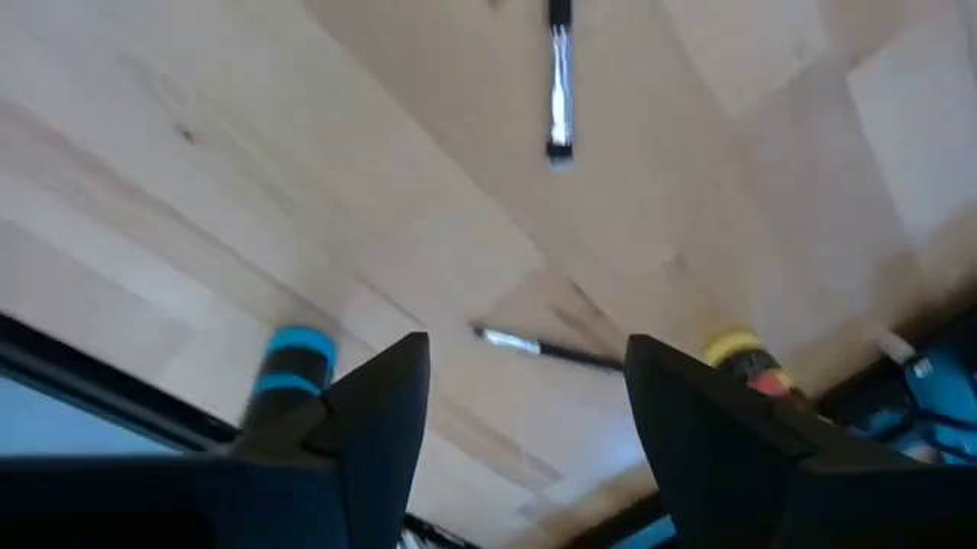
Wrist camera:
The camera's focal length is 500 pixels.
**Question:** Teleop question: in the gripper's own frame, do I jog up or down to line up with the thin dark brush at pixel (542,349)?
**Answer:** down

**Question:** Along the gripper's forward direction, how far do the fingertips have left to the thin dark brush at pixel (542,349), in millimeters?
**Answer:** 132 millimeters

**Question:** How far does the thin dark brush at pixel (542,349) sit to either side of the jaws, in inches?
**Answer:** right 0.7 inches

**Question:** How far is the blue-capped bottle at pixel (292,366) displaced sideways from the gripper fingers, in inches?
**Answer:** left 3.7 inches

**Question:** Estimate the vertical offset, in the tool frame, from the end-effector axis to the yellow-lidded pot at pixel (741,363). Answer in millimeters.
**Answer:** down 79 millimeters

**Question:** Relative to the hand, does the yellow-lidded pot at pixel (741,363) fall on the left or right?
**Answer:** right

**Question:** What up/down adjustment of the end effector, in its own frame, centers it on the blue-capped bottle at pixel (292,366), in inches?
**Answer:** down 2.2 inches

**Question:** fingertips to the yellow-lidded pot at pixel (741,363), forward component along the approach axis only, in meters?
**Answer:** 0.127 meters

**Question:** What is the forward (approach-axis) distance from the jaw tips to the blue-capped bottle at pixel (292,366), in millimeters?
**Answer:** 88 millimeters

